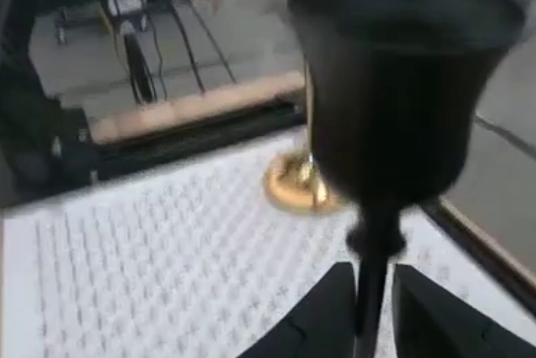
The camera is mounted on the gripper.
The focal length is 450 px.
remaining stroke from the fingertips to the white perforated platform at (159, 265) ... 5 inches
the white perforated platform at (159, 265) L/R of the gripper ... left
